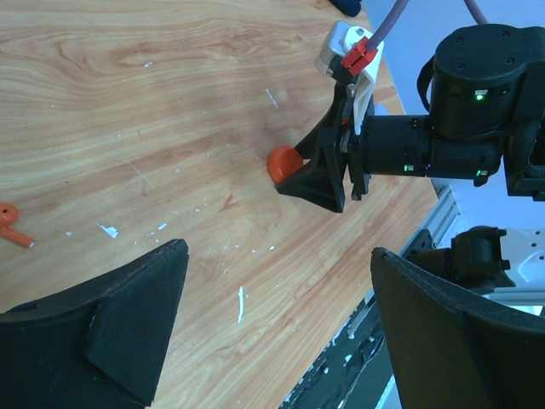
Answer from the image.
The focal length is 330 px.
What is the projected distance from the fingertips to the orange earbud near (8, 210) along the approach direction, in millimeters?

48 millimeters

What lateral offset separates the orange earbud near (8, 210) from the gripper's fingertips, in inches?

left 6.8 inches

